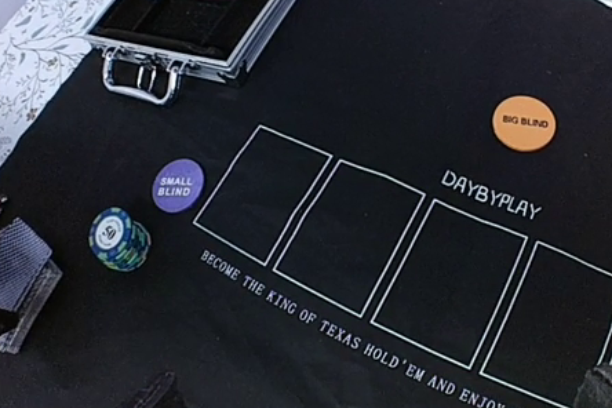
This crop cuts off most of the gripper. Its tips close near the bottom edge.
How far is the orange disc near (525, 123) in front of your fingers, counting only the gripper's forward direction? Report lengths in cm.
Around 25.9 centimeters
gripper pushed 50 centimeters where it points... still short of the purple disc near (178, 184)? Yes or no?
No
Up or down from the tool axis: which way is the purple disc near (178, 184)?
Down
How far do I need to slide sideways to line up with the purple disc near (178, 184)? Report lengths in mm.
Left by 157 millimeters
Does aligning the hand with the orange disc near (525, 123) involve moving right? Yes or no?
Yes
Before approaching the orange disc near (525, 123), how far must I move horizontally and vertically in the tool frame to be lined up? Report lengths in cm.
Right by 11.3 centimeters, down by 3.2 centimeters
